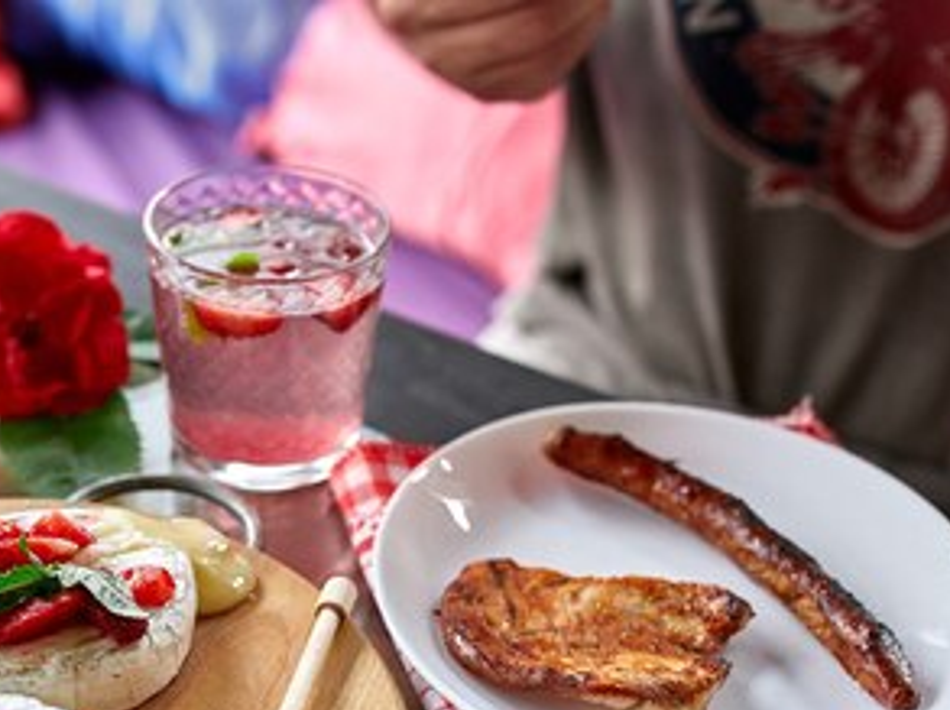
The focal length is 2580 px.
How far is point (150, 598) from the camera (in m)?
0.902
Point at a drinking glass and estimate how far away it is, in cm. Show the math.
Position in the image: (267, 319)
Opposite edges: (264, 166), (267, 491)
Size in the image = sqrt((267 - 264)^2 + (491 - 166)^2) = 325 px
Physical size ≈ 12.9 cm
Depth = focal length * physical size / size in the image = 2580 * 12.9 / 325 = 102.4 cm
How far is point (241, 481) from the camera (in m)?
1.053
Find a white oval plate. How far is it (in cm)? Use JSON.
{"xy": [773, 656], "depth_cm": 95.3}
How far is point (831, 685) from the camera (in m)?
0.939
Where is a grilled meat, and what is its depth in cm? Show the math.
Position in the image: (750, 556)
Opposite edges: (559, 429), (915, 685)
Size in the image = sqrt((915 - 559)^2 + (685 - 429)^2) = 438 px
Physical size ≈ 16.6 cm
Depth = focal length * physical size / size in the image = 2580 * 16.6 / 438 = 97.8 cm
